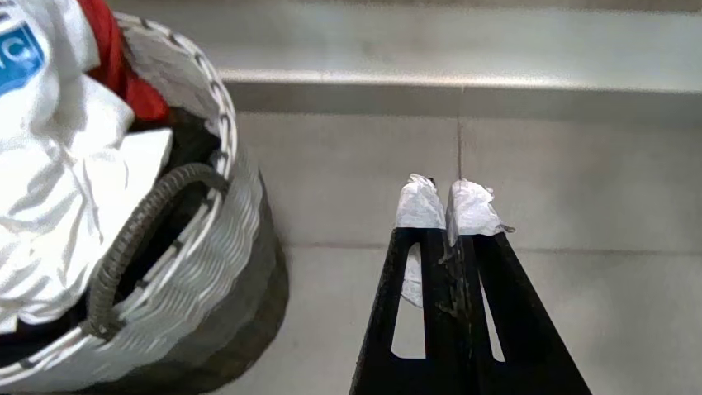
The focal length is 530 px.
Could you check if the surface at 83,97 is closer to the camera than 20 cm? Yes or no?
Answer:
No
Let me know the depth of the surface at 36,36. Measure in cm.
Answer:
42.4 cm from the camera.
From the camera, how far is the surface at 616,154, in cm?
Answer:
It's about 83.4 cm away.
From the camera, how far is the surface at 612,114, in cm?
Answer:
Roughly 84.7 cm.
